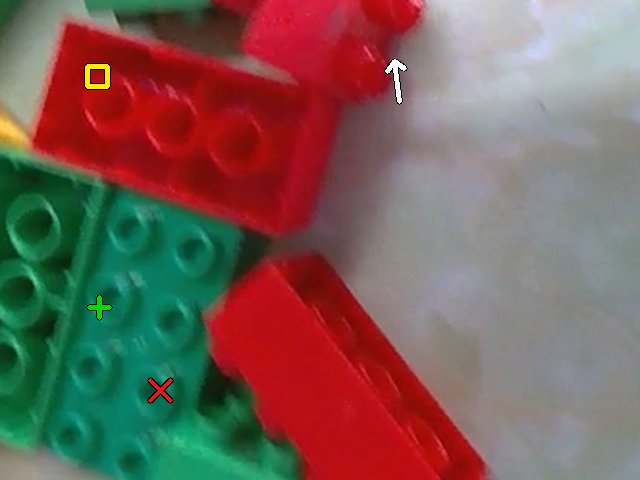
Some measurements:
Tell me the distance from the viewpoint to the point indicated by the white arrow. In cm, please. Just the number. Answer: 17.6
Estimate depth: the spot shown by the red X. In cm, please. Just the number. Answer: 17.5
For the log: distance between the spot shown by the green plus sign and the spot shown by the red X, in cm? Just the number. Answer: 2.3
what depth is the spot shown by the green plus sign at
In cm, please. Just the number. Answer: 17.7
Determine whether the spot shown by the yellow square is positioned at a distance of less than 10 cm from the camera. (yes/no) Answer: no
